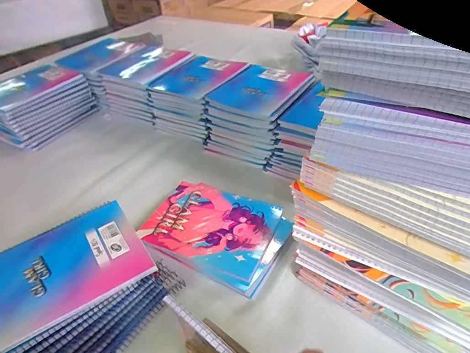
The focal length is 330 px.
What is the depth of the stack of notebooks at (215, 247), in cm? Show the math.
Opposite edges: (153, 212), (273, 268)
Physical span: about 21.3 cm
Apparent span = sqrt((273 - 153)^2 + (268 - 212)^2) = 132 px
Depth = focal length * physical span / apparent span = 330 * 21.3 / 132 = 53.2 cm
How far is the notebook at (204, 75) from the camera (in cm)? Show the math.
Opposite edges: (148, 89), (247, 64)
Physical span: about 23.5 cm
Apparent span = sqrt((247 - 148)^2 + (89 - 64)^2) = 102 px
Depth = focal length * physical span / apparent span = 330 * 23.5 / 102 = 76.0 cm
